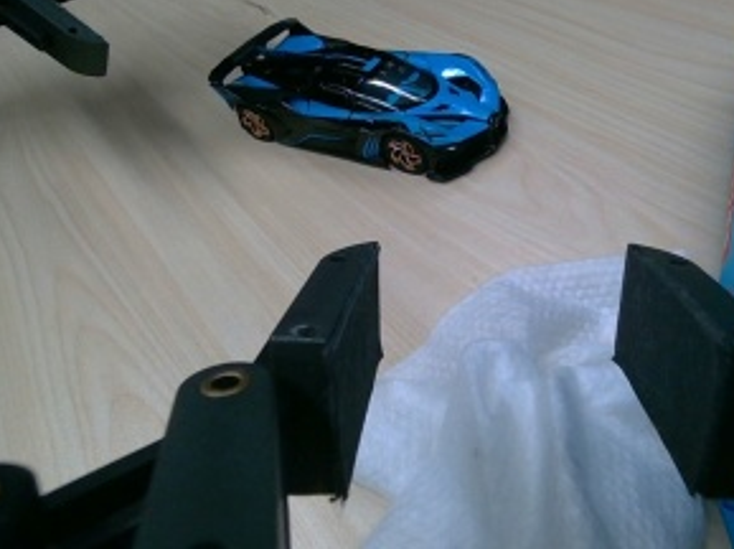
Input: Judging by the image, how wide do you think the car at <392, 110> is?
Output: about 0.055 meters
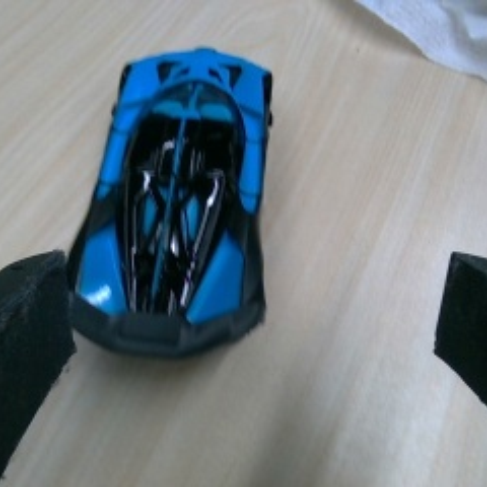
Input: Judging by the image, how wide do you think the toy car is?
Output: about 0.059 meters
